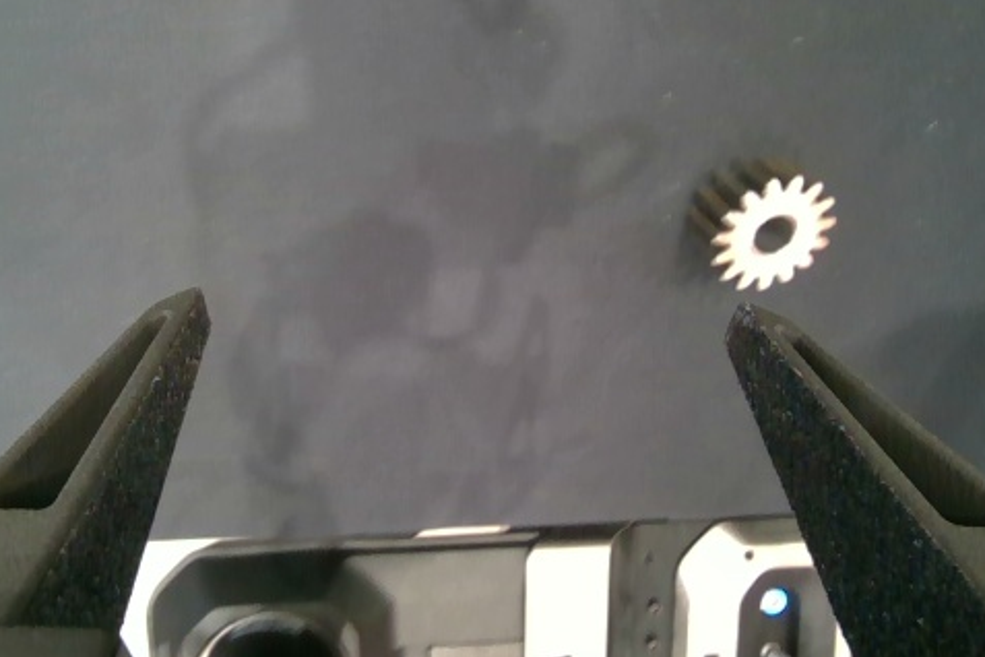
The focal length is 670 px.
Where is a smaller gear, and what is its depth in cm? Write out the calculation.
Pixel: (758, 211)
Endpoints: (740, 166), (794, 273)
Apparent span = √((794 − 740)² + (273 − 166)²) = 120 px
Actual span ≈ 4.3 cm
Distance = focal length × actual span / apparent span = 670 × 4.3 / 120 = 24.0 cm
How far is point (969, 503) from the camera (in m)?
0.082
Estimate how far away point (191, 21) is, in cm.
20.2
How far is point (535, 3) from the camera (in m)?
0.207
